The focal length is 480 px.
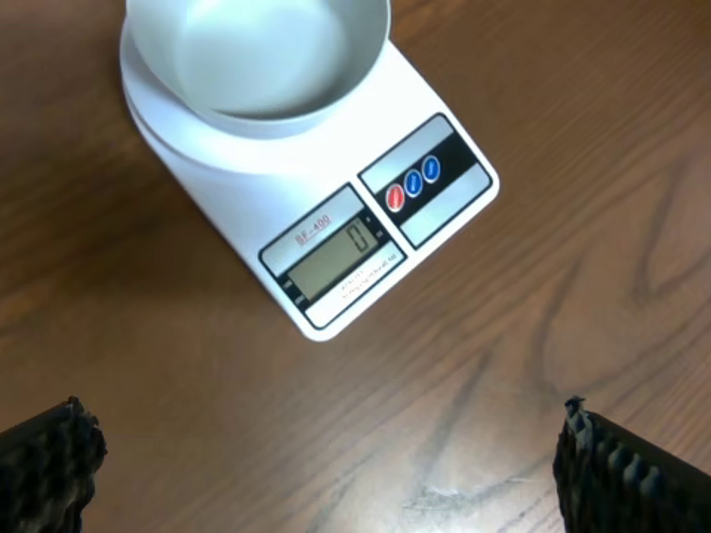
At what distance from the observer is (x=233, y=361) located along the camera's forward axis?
0.27m

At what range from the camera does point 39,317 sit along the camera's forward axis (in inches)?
9.97

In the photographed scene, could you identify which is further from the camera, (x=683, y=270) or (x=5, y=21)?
(x=683, y=270)

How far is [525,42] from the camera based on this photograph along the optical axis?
0.34 meters

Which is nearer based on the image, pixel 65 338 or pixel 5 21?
pixel 65 338

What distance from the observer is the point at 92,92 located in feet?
0.92

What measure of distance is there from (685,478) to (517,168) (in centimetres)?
27.3

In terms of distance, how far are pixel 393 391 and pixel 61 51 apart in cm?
28.4

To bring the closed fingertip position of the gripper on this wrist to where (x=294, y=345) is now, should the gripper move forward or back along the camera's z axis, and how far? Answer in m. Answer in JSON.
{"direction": "forward", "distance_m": 0.179}

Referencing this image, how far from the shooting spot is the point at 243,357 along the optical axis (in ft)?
0.88

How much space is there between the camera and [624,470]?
0.08 meters

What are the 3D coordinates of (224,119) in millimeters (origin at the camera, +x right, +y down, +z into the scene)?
(-57, -64, 206)

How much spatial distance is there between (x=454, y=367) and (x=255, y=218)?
5.69 inches

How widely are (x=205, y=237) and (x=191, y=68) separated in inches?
3.59

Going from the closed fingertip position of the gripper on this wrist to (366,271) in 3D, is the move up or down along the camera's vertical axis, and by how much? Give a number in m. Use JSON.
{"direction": "up", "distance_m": 0.031}

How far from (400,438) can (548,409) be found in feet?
0.30

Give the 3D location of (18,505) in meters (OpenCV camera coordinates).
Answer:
(-0.052, 0.037, 0.070)

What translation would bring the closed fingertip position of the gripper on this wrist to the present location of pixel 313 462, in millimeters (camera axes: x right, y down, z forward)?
(-18, 75, 170)

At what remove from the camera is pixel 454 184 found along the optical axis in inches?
11.40

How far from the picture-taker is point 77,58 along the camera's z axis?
11.06 inches

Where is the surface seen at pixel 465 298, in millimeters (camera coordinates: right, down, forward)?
(67, 19, 296)

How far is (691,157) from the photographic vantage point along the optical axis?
1.121 feet

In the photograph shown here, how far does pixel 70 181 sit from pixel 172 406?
0.14 metres

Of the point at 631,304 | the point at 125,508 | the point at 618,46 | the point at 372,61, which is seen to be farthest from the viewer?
the point at 618,46

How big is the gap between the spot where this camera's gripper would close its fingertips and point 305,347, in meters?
0.18

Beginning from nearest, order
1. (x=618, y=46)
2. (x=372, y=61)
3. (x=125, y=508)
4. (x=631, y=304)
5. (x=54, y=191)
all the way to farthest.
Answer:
(x=372, y=61), (x=125, y=508), (x=54, y=191), (x=631, y=304), (x=618, y=46)

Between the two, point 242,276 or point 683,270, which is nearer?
point 242,276
